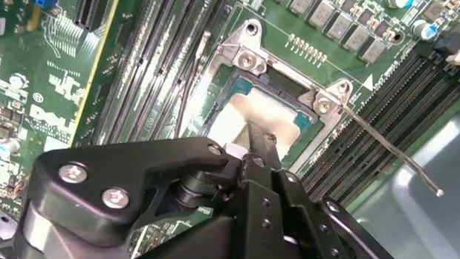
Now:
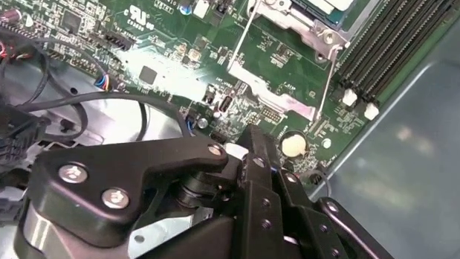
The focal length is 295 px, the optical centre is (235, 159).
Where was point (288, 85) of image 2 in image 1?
hidden
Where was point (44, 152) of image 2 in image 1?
on the gripper
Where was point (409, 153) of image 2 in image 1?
out of view
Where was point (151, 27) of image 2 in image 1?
hidden
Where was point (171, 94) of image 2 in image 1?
hidden
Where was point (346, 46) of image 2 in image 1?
hidden
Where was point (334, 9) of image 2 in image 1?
hidden
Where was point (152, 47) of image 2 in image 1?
hidden
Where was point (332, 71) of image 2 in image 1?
hidden
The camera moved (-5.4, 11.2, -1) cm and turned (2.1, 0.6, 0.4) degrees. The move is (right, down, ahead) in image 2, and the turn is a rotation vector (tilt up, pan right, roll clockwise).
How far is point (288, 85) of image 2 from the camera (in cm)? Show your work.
In image 1: hidden, so can't triangulate
Estimated depth ≈ 22.0 cm
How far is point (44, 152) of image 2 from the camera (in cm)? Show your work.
In image 1: it moves with the camera, so can't triangulate
Estimated depth ≈ 7.1 cm
